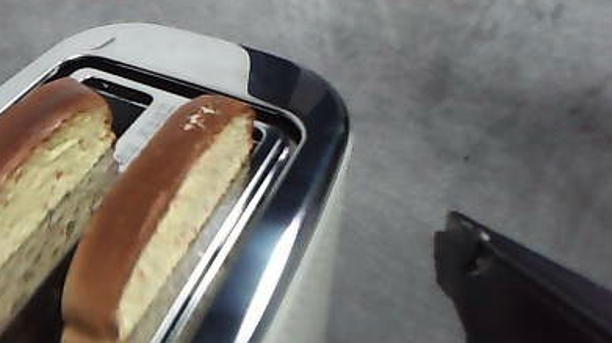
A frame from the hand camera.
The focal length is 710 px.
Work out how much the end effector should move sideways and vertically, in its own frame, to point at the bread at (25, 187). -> 6.0 centimeters left, 4.3 centimeters down
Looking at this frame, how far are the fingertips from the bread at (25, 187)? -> ~12.5 centimeters
